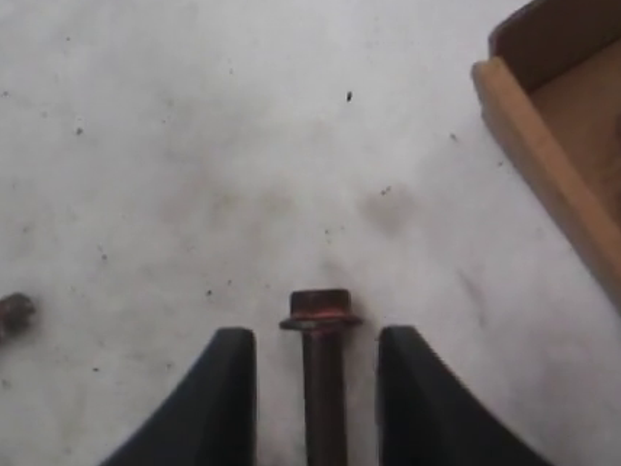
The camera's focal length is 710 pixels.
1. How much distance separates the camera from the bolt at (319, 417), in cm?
That's 17.0 cm.
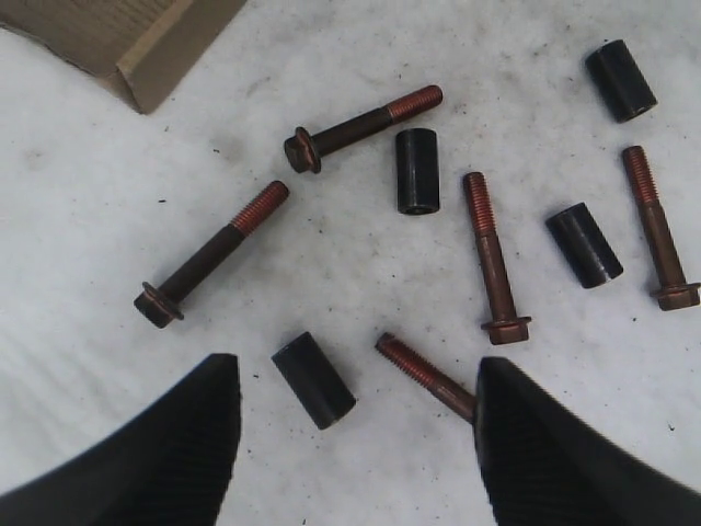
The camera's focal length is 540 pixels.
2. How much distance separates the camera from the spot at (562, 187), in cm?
That's 24.3 cm.
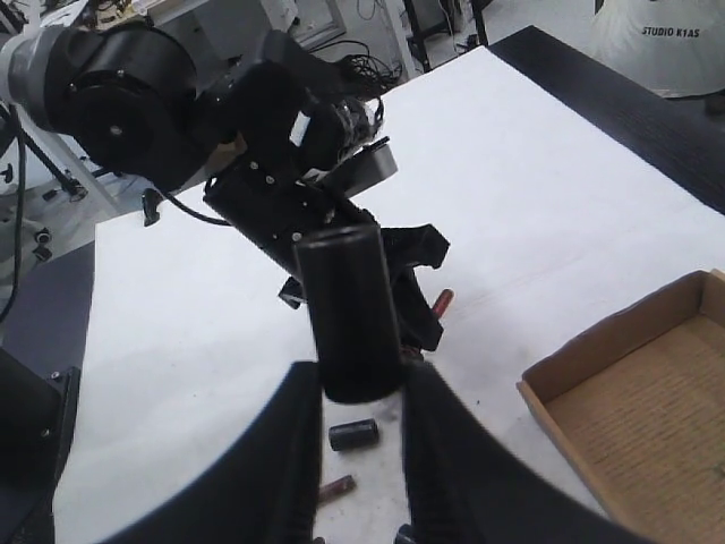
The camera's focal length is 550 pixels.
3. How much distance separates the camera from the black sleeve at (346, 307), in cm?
That's 11.0 cm.
